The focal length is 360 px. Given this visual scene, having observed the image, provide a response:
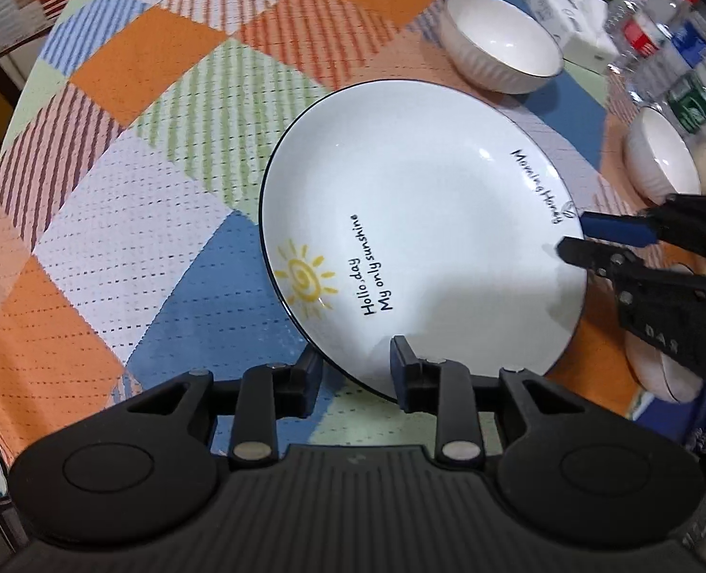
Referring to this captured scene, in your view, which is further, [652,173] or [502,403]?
[652,173]

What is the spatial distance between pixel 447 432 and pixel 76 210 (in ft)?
0.895

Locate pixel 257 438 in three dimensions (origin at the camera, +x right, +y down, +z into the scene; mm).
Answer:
(-20, 32, 68)

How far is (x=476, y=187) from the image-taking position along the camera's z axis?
22.4 centimetres

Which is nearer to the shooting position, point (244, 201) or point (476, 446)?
point (476, 446)

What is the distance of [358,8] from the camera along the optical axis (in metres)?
0.281

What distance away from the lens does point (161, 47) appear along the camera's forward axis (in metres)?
0.238

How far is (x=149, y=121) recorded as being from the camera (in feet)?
0.731

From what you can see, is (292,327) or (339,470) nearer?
(339,470)

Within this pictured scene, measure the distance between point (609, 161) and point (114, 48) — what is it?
527 millimetres

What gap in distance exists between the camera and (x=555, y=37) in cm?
30.8

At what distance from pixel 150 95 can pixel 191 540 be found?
305 millimetres

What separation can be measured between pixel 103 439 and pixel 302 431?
157 mm

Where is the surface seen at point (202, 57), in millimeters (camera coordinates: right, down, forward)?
(-131, -196, 242)

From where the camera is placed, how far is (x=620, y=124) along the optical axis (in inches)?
12.44

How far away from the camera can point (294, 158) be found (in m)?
0.173

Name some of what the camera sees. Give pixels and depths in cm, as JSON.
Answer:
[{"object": "tissue pack", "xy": [569, 4], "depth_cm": 28.2}, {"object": "white bowl", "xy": [501, 49], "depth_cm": 27.5}, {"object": "white plate", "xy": [422, 219], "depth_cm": 20.8}]

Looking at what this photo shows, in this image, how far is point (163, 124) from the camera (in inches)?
8.84
